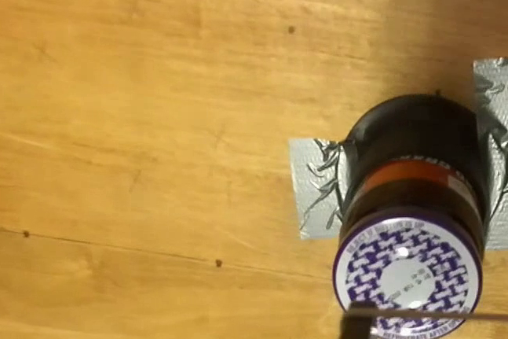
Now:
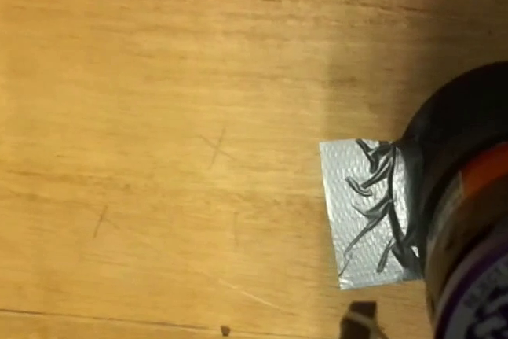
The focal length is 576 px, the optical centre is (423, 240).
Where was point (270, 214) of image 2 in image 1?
[253, 184]
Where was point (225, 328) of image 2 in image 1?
[219, 261]
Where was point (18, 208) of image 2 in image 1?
[77, 169]
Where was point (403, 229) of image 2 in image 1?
[343, 200]
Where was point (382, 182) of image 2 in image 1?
[331, 168]
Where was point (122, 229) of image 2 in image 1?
[150, 188]
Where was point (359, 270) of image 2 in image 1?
[313, 227]
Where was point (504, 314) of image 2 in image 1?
[368, 257]
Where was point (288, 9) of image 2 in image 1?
[271, 51]
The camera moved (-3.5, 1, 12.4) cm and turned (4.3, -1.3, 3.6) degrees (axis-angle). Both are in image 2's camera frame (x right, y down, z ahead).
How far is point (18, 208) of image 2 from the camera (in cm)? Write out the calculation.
In image 1: (77, 169)
Lens distortion: small
Without the rotation = (77, 169) rotated by (-4.3, 1.3, -3.6) degrees = (94, 234)
Parallax in x = 94 − 18 = 76 px
Pixels from centre = 94 − 423 = -329 px
Depth = (focal length × move right − pixels from centre × move ahead) / parallax = (576 × (-3.5) − (-329) × 12.4) / 76 = (-2016 − (-4079.6)) / 76 = 2063.6 / 76 = 27.2 cm
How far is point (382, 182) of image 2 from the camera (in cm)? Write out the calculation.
In image 1: (331, 168)
Lens distortion: small
Without the rotation = (331, 168) rotated by (-4.3, 1.3, -3.6) degrees = (342, 217)
Parallax in x = 342 − 382 = -40 px
Pixels from centre = 342 − 423 = -81 px
Depth = (focal length × move right − pixels from centre × move ahead) / parallax = (576 × (-3.5) − (-81) × 12.4) / (-40) = (-2016 − (-1004.4)) / (-40) = -1011.6 / (-40) = 25.3 cm
